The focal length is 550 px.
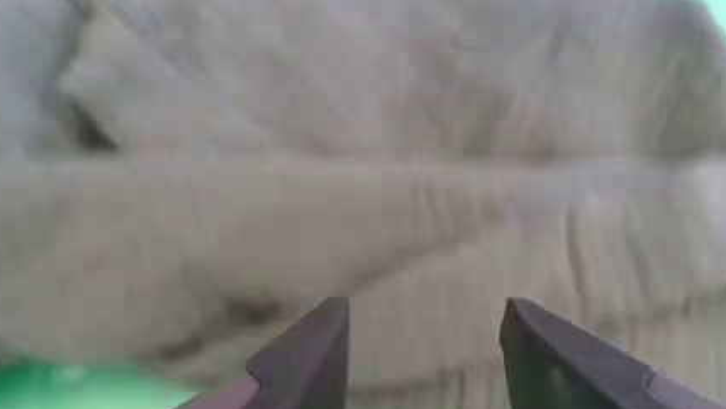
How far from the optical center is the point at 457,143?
19.2 cm

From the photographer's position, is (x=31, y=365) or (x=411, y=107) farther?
(x=411, y=107)

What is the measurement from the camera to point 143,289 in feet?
0.49

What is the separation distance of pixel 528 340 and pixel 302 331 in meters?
0.04

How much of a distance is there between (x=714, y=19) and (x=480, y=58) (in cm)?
8.1

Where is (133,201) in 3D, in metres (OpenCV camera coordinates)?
(-0.064, -0.001, 0.153)

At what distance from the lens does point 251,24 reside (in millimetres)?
206

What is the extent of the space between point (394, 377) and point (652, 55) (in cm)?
14.8

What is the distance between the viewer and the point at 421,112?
0.20 m

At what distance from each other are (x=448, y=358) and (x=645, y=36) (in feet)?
0.46

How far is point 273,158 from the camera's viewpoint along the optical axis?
0.587ft

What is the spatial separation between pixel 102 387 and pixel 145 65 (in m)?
0.10

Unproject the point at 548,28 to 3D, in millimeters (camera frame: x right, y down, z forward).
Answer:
(72, -68, 216)

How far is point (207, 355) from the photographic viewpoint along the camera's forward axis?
0.15 meters

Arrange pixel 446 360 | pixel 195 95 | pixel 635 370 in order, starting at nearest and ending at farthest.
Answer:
pixel 635 370
pixel 446 360
pixel 195 95

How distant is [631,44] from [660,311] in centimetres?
10.0

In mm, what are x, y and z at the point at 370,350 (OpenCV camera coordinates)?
(2, 39, 146)

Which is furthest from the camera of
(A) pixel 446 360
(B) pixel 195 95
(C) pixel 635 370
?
(B) pixel 195 95

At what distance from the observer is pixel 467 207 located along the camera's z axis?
0.527 feet

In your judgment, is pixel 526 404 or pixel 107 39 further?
pixel 107 39

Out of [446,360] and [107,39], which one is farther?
[107,39]

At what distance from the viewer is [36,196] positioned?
15.1cm

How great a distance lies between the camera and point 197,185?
0.514 ft
